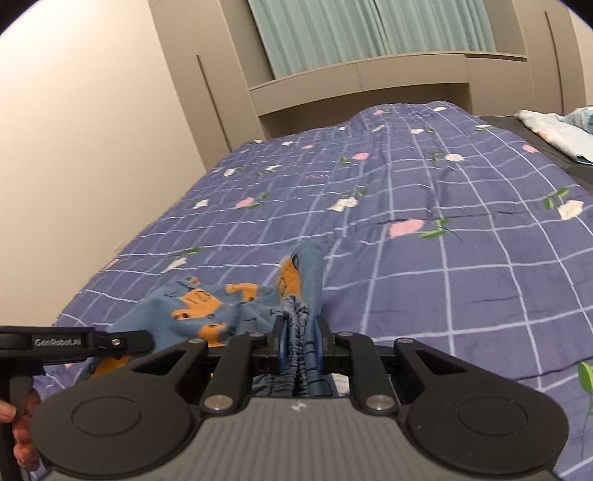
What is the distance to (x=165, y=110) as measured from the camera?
4.913 feet

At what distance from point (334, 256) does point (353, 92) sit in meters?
1.460

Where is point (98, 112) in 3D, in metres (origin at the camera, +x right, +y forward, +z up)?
(-1.098, 1.033, 0.791)

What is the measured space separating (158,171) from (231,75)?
0.765 metres

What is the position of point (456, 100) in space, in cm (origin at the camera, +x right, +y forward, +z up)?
(95.7, 129.3, 96.8)

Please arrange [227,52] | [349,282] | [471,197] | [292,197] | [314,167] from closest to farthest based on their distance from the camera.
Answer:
[349,282]
[471,197]
[292,197]
[314,167]
[227,52]

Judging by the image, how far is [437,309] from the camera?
192mm

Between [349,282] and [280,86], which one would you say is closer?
[349,282]

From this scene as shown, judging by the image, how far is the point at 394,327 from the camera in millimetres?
194

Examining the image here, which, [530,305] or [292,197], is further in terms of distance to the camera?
[292,197]

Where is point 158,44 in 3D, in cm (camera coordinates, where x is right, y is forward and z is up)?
(-102.1, 131.9, 152.4)

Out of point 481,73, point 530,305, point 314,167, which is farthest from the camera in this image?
point 481,73

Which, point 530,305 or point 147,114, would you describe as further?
point 147,114

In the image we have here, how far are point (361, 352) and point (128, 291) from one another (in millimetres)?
428

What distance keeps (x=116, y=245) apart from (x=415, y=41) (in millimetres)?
2295

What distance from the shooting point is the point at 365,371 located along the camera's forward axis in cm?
7.1

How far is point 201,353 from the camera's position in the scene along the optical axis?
0.081 metres

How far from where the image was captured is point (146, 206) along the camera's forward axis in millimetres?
1402

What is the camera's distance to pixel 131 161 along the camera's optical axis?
1.290 m

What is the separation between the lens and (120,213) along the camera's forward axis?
1.239 meters

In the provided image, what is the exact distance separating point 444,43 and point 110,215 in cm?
239.2

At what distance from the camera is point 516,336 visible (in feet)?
0.486

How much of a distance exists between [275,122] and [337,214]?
157.8 cm
